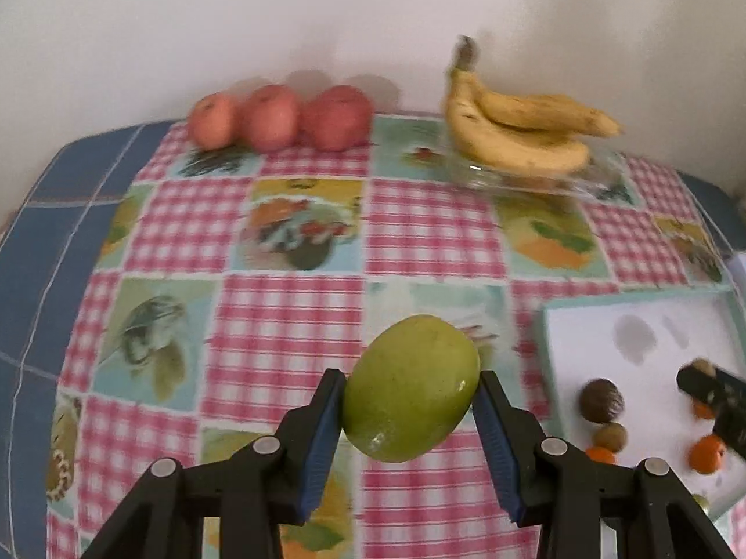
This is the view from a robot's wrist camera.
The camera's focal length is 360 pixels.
(1) Turning the image 90 degrees clockwise, in which half would the dark brown fruit @ (601, 398) land, bottom or top?
Solution: Bottom
(2) If this photo were mirrored by mistake, on which side of the green fruit @ (410, 387) would the dark brown fruit @ (601, 398) appear, left or right?
Solution: Left
